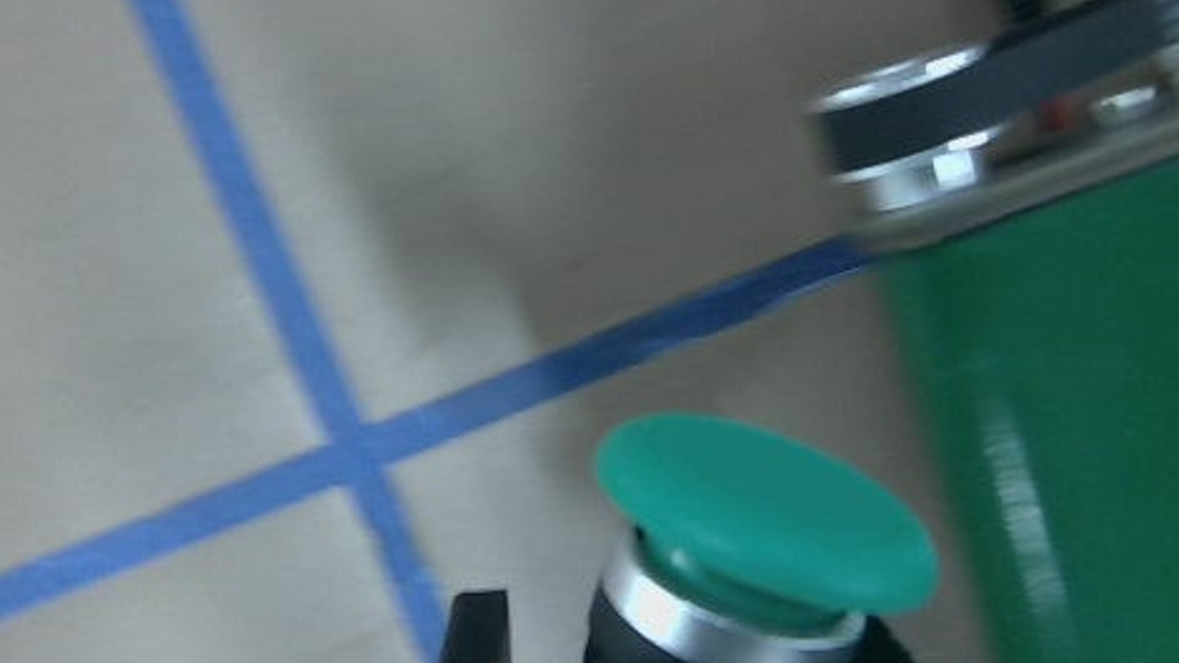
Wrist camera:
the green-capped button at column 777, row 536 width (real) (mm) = 42
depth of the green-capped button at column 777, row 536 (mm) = 135
